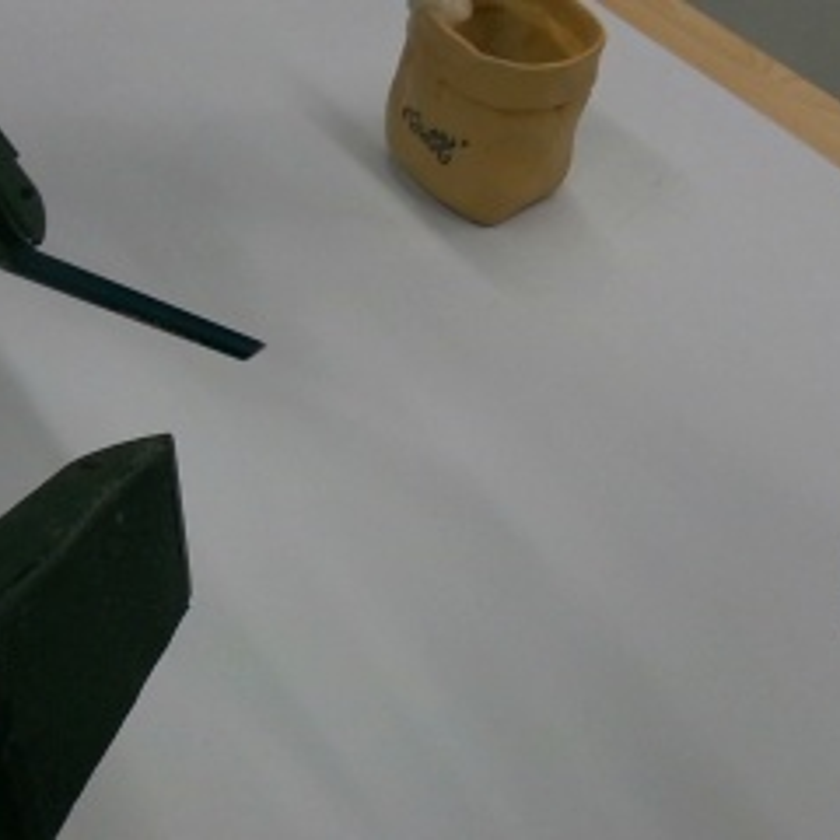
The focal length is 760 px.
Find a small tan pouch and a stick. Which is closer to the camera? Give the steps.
Small tan pouch: at (491, 106), depth: about 28.9 cm
Stick: at (141, 309), depth: about 17.2 cm
Comparison: 17.2 < 28.9
Answer: stick
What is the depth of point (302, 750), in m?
0.203
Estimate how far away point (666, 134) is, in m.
0.392
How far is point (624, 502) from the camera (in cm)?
26.1
